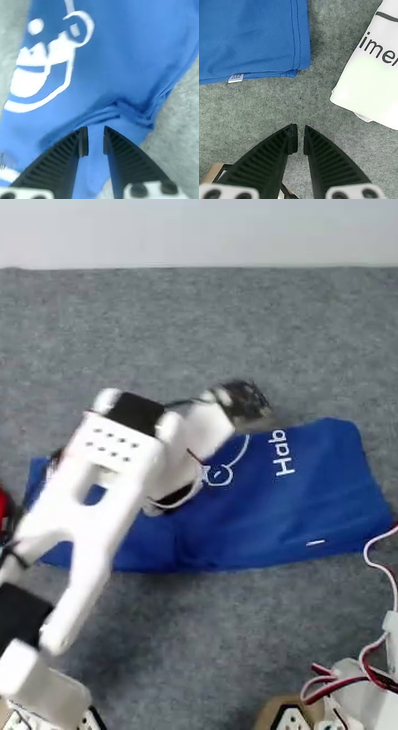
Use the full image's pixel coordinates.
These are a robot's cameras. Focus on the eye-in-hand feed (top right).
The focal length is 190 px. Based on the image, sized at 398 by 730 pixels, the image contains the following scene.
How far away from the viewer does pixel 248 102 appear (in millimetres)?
238

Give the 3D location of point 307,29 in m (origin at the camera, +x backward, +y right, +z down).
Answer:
(-0.196, 0.009, -0.073)

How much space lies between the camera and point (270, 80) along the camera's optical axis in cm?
22.8

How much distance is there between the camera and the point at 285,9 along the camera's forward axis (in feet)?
0.647

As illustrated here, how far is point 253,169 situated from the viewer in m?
0.090

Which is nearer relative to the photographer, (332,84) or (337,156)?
(337,156)

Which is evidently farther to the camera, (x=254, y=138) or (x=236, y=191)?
(x=254, y=138)

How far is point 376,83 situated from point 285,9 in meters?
0.126

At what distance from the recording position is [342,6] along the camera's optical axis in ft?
0.649

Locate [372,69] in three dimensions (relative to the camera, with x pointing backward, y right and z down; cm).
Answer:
(-19.8, 8.0, -3.2)

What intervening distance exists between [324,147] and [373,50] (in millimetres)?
133

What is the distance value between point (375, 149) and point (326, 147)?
18.2cm

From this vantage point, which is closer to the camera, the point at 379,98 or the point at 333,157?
the point at 333,157

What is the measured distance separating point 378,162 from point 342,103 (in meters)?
0.125

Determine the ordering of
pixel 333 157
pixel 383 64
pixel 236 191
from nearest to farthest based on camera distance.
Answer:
1. pixel 236 191
2. pixel 333 157
3. pixel 383 64

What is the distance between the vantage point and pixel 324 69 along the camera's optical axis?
22.2 cm

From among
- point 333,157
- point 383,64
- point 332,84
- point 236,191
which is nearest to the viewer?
point 236,191

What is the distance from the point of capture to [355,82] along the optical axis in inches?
7.97

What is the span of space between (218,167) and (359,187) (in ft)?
0.826

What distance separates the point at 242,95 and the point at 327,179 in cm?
17.7

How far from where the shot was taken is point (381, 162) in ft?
0.871

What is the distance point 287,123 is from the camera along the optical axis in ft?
0.808

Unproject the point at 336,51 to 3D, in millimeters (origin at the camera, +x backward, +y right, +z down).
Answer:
(-214, 44, -56)
